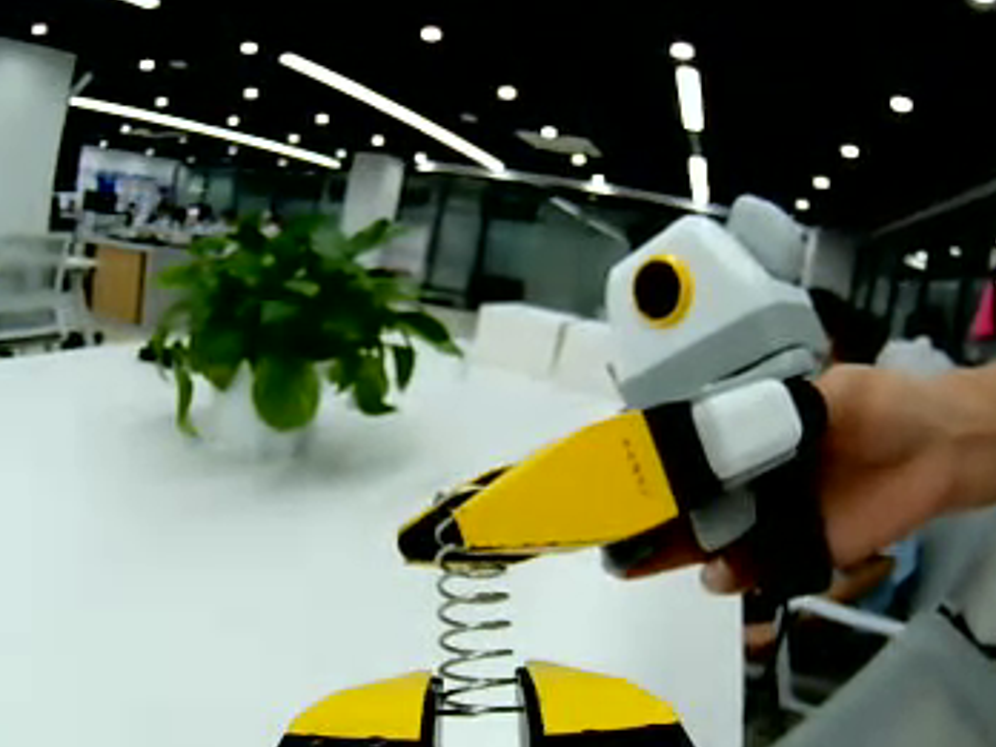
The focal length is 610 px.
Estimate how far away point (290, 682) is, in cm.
35.2
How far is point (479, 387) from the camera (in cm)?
128.8
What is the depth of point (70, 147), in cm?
468.0
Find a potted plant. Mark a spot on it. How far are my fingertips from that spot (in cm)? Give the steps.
Where the fingertips would meet: pixel (484, 676), depth ≈ 11.6 cm
Potted plant: pixel (281, 310), depth ≈ 58.2 cm
Forward = object depth - fingertip depth = 58.2 - 11.6 = 46.6 cm
Right of the fingertips ≈ -18.8 cm
Down from the fingertips ≈ -14.0 cm
Distance = sqrt(forward^2 + right^2 + down^2) = sqrt(46.6^2 + (-18.8)^2 + (-14.0)^2) = 52.2 cm
